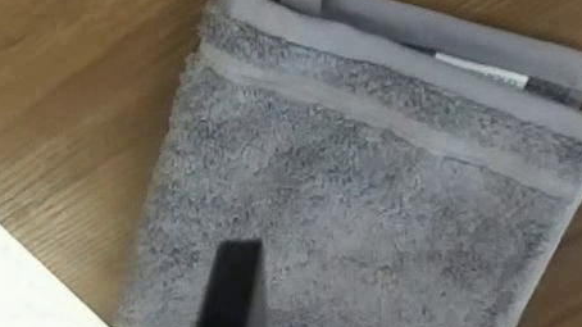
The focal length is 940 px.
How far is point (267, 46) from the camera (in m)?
0.380
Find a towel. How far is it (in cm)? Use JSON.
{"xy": [377, 195], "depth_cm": 41.9}
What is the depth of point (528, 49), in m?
0.399
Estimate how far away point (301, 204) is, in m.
0.423
